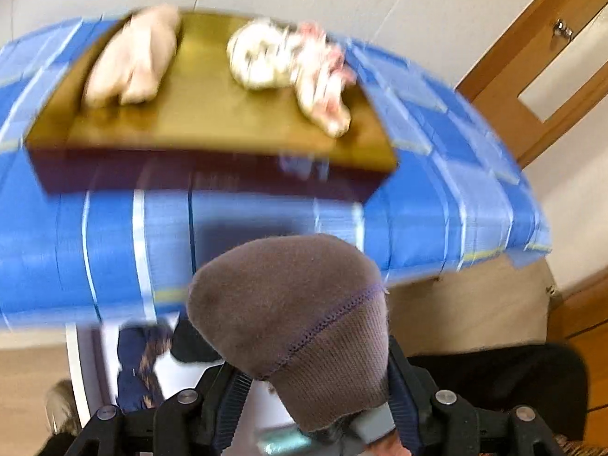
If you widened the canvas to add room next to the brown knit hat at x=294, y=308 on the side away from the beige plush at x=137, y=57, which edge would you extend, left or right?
right
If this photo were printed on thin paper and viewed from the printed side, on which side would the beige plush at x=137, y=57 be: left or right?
left
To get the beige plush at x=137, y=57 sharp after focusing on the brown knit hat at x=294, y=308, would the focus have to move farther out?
yes
